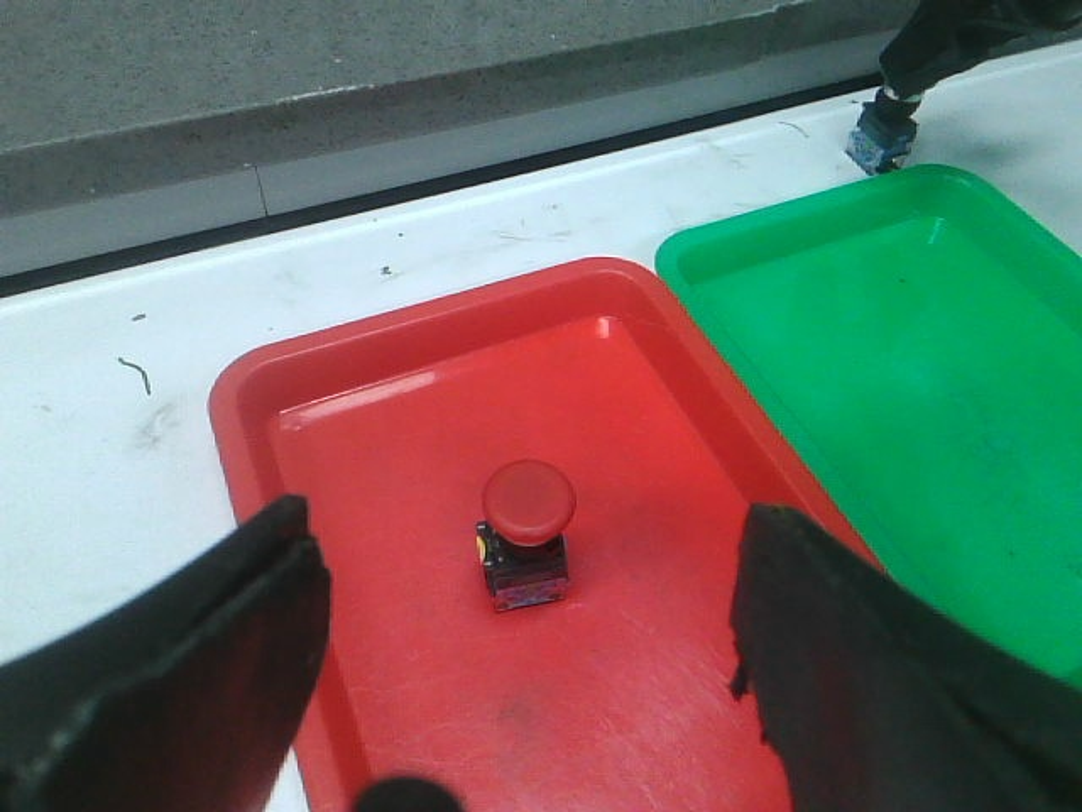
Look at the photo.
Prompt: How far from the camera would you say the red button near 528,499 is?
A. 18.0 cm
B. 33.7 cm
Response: B. 33.7 cm

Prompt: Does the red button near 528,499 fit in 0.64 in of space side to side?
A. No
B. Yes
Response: A. No

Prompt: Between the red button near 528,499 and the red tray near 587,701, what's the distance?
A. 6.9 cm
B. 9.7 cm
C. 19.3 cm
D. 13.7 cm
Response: B. 9.7 cm

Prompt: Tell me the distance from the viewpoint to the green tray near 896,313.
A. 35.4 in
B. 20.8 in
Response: B. 20.8 in

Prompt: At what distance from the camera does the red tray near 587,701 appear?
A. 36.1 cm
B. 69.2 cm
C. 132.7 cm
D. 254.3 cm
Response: A. 36.1 cm

